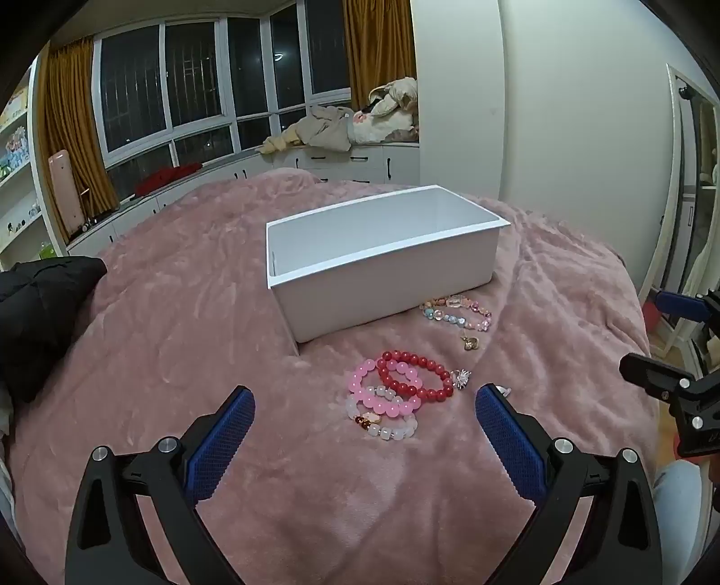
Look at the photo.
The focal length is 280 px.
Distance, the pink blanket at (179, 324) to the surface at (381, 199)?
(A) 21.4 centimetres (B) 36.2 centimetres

B

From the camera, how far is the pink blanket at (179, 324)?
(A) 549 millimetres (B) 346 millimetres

B

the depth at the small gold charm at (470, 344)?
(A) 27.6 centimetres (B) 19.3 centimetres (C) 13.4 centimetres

A

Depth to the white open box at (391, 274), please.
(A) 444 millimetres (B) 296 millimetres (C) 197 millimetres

B

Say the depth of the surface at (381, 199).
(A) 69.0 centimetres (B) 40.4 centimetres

B

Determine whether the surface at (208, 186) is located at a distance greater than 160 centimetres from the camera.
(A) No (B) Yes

A

